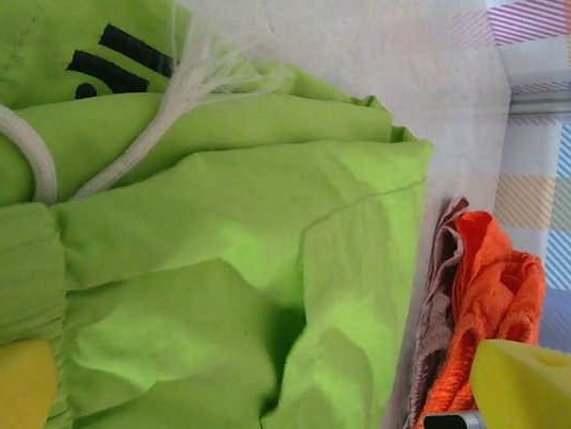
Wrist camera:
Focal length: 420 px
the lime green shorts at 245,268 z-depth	136 millimeters
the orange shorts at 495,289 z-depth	403 millimeters
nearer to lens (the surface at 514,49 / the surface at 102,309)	The surface at 102,309
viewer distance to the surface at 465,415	263 millimeters
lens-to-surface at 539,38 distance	558 millimeters
